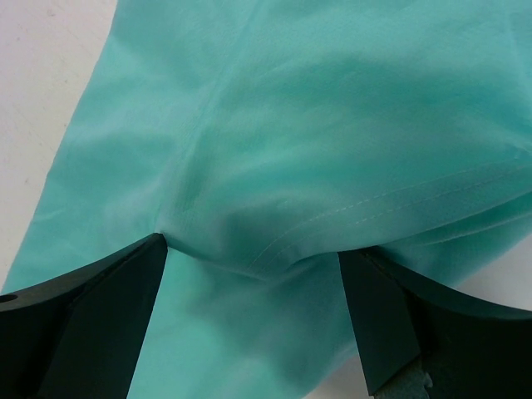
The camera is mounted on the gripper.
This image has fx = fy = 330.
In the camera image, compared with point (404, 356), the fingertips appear higher.
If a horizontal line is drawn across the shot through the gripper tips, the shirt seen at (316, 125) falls above it.
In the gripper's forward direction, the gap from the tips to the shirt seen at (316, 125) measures 23 millimetres.
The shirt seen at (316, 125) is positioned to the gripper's right.
